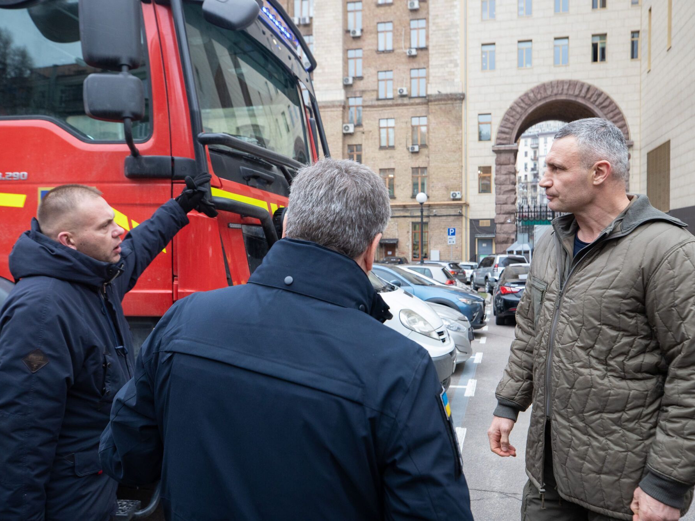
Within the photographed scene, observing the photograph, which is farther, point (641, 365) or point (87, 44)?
point (87, 44)

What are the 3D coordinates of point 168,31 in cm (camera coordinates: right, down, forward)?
(-91, -117, 286)

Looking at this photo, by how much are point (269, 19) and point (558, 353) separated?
8.92 ft

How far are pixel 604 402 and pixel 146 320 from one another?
2.18m

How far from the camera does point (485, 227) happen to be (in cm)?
3314

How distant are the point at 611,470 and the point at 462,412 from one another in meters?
4.30

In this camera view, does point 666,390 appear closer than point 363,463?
No

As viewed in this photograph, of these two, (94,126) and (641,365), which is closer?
(641,365)

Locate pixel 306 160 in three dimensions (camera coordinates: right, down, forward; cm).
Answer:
(-30, -74, 413)

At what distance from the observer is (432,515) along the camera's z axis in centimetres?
116

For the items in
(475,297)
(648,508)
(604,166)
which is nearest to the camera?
(648,508)

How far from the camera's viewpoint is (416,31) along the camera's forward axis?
1364 inches

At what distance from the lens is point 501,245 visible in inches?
1279

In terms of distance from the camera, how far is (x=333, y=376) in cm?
119

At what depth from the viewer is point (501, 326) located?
12981 millimetres

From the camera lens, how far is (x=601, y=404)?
1929mm

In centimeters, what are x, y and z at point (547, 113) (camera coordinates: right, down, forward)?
(1248, -913, 3422)

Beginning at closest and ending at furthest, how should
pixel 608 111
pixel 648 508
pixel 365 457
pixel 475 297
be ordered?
pixel 365 457 → pixel 648 508 → pixel 475 297 → pixel 608 111

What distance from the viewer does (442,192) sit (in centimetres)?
3442

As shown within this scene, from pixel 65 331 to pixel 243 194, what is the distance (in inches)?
47.2

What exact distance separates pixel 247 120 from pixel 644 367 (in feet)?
8.03

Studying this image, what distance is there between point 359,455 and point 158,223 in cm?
185

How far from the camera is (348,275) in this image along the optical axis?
4.29ft
